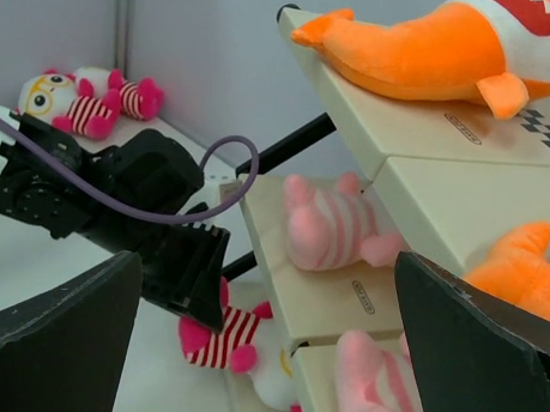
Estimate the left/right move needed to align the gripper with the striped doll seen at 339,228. right: 6.0 cm
